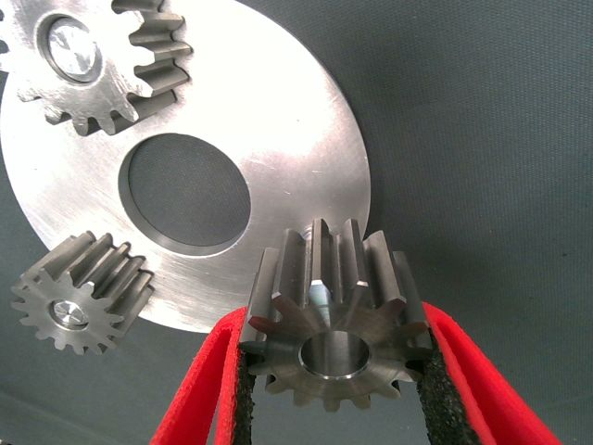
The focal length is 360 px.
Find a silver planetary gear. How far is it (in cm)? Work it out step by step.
Pixel: (83, 294)
Edge pixels: (41, 339), (129, 245)
Span in the image = √((129 - 41)² + (339 - 245)²) = 129 px
Real span ≈ 4.9 cm
Depth = focal length · real span / span in the image = 360 · 4.9 / 129 = 13.7 cm
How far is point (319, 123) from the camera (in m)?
0.121
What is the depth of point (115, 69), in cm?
9.1
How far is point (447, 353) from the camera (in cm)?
7.3
